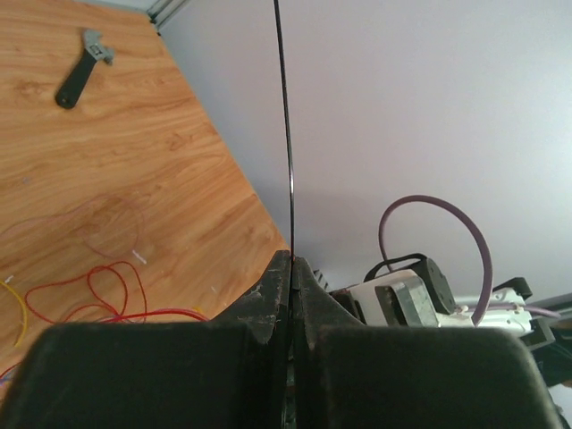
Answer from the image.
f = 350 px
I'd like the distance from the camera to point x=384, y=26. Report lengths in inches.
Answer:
26.9 inches
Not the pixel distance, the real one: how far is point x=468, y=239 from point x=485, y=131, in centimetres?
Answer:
24.4 centimetres
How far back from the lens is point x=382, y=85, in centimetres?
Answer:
72.5 centimetres
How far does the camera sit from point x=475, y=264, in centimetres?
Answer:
81.5 centimetres
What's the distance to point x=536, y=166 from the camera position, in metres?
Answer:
0.703 metres
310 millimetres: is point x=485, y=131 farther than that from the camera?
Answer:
yes
